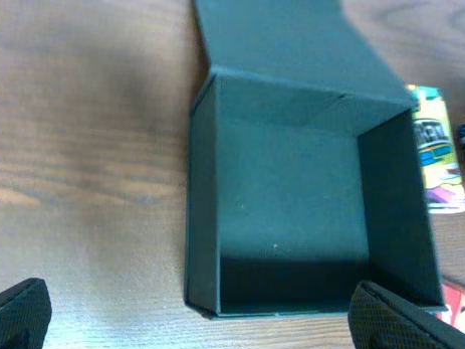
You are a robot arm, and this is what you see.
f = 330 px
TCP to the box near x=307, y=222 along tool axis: 21.0 cm
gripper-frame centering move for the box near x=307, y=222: right 11.3 cm / down 11.1 cm
